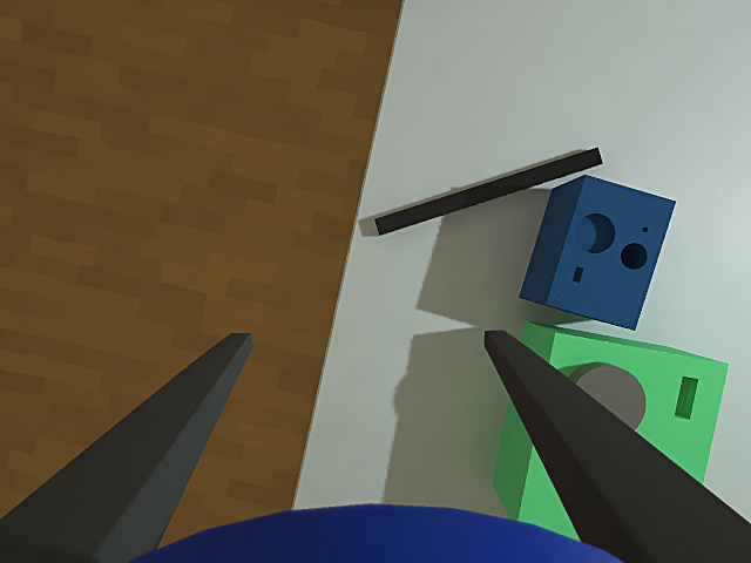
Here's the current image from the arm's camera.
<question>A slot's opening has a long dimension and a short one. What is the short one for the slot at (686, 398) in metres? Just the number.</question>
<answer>0.012</answer>
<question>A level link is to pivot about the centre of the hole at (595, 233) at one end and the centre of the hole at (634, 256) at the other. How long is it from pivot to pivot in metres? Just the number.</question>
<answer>0.033</answer>
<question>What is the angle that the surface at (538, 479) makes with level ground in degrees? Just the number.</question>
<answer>0</answer>
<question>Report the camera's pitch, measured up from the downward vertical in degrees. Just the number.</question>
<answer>2</answer>
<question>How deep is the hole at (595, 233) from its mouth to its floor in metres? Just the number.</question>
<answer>0.008</answer>
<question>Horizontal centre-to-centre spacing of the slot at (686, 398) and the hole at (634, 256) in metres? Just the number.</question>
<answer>0.110</answer>
